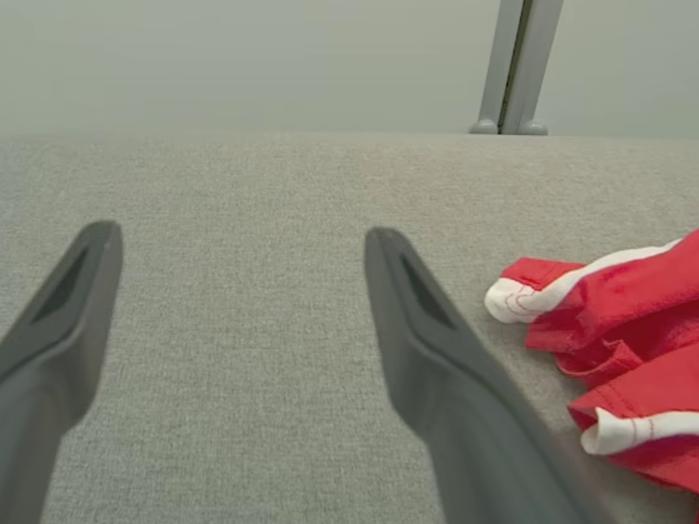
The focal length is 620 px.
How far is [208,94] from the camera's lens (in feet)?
2.78

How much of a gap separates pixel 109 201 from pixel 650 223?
0.34 m

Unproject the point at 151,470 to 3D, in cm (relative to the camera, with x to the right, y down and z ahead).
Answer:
(-7.6, 8.2, 23.3)

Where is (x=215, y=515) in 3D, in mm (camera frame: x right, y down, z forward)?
(-49, 93, 224)

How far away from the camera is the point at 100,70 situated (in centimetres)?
80.4

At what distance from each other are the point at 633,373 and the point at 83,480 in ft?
0.71

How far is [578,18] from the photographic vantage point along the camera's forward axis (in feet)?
2.82

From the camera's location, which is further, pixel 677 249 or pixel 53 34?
pixel 53 34

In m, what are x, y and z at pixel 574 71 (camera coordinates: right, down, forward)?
(0.307, -0.266, 0.900)

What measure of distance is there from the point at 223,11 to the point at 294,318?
621 mm

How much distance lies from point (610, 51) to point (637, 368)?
2.440 feet

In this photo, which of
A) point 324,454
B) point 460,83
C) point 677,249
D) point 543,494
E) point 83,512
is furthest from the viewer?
point 460,83

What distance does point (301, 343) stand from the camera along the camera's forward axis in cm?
29.4

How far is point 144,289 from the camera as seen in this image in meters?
0.31

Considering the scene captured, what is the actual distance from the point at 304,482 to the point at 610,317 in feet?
0.47

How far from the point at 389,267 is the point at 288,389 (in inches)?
7.24

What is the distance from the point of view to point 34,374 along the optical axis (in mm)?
69

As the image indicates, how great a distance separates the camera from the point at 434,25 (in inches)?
33.25

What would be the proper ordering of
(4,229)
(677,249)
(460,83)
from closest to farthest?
1. (677,249)
2. (4,229)
3. (460,83)

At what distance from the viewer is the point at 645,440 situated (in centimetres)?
24.1

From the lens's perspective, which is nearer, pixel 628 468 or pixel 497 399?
pixel 497 399

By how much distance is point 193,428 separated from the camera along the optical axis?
0.25 metres

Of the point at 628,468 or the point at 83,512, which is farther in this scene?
the point at 628,468
